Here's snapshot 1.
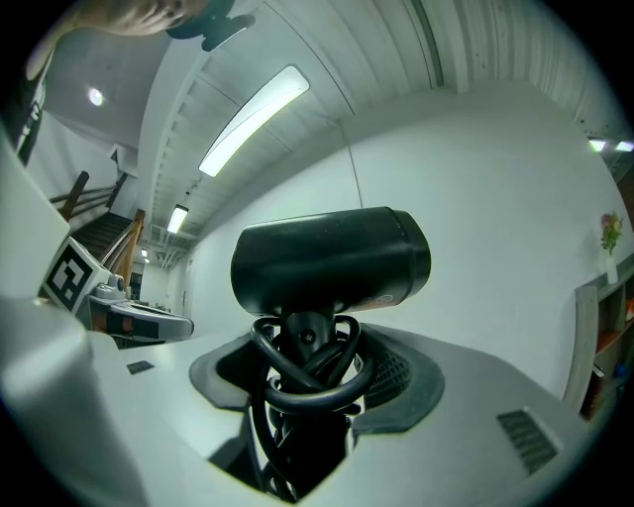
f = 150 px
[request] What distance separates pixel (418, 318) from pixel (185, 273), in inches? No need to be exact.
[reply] around 162 in
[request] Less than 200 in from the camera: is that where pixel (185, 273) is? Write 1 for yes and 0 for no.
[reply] 1
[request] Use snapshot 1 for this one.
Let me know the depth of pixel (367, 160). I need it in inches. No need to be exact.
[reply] around 34 in
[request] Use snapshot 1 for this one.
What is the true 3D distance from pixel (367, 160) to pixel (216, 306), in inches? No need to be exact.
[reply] around 81 in
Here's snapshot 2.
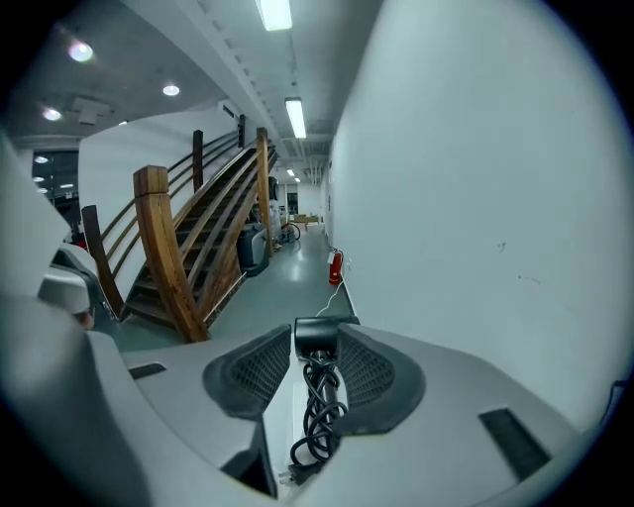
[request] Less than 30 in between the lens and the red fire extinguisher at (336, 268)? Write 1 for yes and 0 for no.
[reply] 0
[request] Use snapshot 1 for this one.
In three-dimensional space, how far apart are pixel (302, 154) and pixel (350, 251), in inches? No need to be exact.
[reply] around 61 in
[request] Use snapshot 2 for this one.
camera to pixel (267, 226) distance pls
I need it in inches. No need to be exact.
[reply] around 97 in
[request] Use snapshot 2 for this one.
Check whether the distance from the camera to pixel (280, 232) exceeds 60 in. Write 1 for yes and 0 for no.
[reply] 1
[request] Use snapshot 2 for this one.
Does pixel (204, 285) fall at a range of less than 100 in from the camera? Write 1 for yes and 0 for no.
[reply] 1
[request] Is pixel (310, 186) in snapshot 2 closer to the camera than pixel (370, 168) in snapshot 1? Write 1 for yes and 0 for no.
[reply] 0
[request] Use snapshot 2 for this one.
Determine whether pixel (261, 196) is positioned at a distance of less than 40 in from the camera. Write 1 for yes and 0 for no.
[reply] 0
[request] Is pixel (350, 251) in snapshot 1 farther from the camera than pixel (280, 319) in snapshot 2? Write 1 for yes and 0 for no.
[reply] 0
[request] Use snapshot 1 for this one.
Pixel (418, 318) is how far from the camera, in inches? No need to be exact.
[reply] around 21 in
